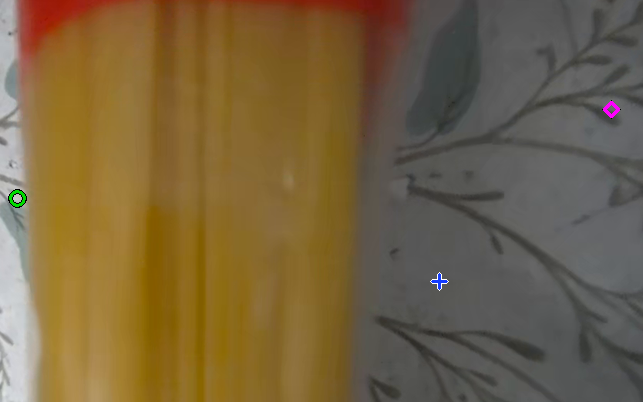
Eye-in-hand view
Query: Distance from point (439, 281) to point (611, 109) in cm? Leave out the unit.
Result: 4.5
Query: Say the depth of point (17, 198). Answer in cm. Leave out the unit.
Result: 12.3
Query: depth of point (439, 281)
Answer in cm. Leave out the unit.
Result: 12.5
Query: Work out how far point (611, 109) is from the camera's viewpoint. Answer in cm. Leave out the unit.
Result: 12.8
